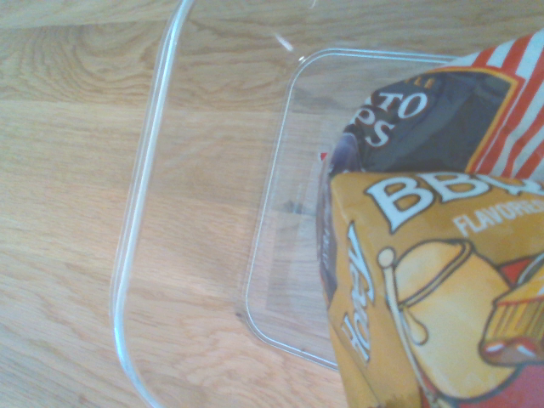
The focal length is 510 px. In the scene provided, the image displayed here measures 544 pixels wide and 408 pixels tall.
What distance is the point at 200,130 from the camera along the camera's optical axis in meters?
0.290

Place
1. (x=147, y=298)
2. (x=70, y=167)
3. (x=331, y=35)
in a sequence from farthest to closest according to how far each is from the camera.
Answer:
(x=70, y=167)
(x=147, y=298)
(x=331, y=35)

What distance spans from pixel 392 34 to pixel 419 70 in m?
0.023

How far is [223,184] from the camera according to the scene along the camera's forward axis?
0.925 ft

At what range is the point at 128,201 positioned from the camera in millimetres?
309

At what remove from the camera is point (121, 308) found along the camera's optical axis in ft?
1.007

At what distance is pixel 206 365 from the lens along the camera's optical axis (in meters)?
0.282

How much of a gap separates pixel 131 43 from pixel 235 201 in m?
0.121

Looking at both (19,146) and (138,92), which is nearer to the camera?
(138,92)

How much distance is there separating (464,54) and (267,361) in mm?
175

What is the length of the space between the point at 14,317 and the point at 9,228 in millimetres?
60

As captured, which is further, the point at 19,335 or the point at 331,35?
the point at 19,335

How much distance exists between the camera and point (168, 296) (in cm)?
29.4

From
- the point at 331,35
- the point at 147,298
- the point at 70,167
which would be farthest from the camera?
the point at 70,167

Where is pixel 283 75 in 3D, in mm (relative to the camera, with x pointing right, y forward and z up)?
(5, 269, 65)

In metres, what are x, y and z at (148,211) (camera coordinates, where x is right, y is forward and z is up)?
(-0.073, 0.303, -0.007)

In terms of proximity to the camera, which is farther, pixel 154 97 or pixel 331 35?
pixel 154 97

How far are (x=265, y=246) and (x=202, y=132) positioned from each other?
0.075 metres

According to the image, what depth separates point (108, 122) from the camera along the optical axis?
31.9 centimetres

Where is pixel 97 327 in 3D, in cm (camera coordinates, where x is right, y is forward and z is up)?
(-10.6, 31.5, -7.8)

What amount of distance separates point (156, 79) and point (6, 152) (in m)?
0.133

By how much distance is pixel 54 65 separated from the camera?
34.2 cm

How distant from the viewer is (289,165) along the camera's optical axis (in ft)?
0.869
